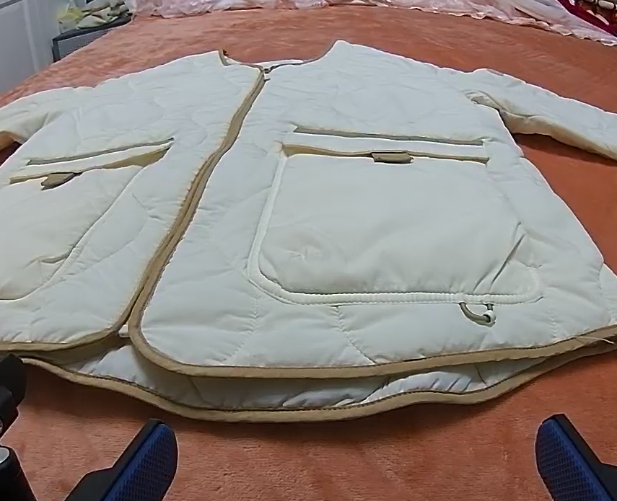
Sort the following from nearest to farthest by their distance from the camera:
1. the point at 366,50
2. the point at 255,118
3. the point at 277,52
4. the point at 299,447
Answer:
the point at 299,447
the point at 255,118
the point at 366,50
the point at 277,52

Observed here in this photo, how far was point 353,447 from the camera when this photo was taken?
16.7cm

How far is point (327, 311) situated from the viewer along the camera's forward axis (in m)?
0.19

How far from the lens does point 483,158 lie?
0.31m

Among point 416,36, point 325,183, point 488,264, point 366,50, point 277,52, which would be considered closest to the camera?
point 488,264

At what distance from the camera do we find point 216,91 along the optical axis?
0.47m

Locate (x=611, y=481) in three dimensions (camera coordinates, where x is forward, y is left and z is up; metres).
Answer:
(0.066, -0.061, -0.046)

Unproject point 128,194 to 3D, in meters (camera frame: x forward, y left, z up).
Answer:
(0.282, 0.120, 0.039)

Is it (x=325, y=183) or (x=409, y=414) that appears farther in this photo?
(x=325, y=183)

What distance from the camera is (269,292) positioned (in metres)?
0.20

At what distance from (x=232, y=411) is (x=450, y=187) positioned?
18.9cm

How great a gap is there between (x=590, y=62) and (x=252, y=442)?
1.13 metres

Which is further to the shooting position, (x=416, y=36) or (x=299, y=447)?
(x=416, y=36)

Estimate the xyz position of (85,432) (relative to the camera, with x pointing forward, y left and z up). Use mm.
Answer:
(184, 110, -84)

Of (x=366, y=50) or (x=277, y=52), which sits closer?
(x=366, y=50)

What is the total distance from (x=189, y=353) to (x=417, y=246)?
0.12 metres

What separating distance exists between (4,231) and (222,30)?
908 millimetres

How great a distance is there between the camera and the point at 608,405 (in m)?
0.17

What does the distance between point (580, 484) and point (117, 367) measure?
0.17 m

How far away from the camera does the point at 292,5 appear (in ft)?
4.10

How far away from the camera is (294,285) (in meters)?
0.20

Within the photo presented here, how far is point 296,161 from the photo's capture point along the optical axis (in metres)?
0.31

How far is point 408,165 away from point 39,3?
2.05 meters
